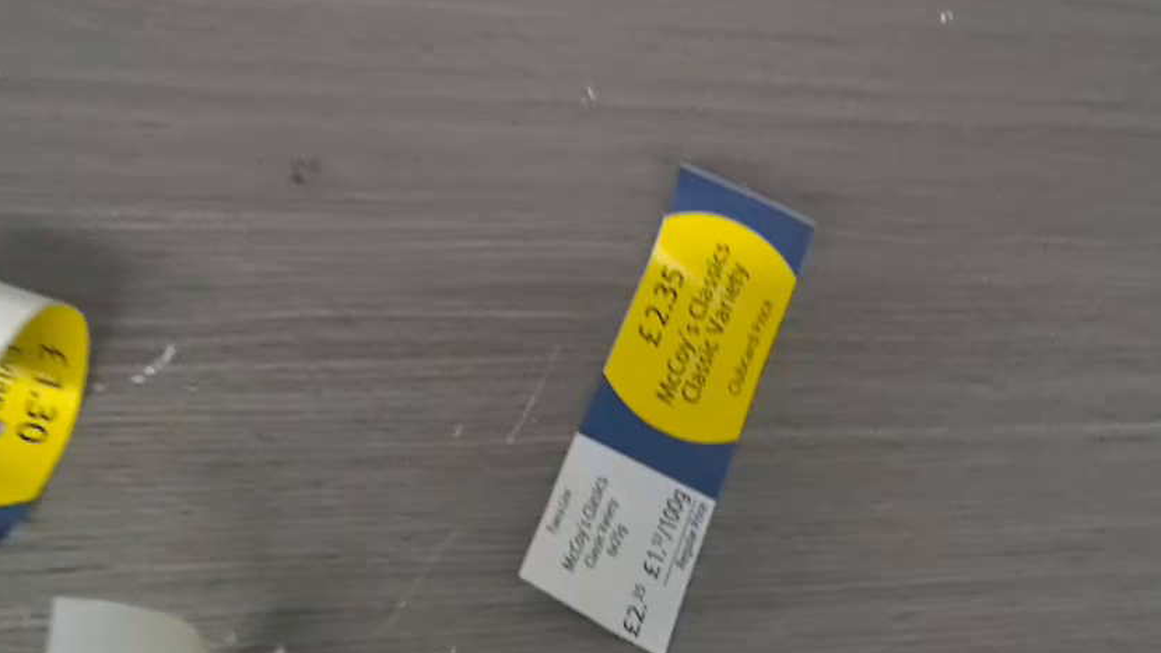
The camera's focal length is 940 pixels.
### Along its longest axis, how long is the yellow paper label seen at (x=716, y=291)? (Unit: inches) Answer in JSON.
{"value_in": 2.2}

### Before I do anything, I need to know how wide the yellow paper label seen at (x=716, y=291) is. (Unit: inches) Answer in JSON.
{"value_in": 1.5}

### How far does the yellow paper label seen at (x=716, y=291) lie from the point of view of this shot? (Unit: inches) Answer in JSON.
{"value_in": 10.1}

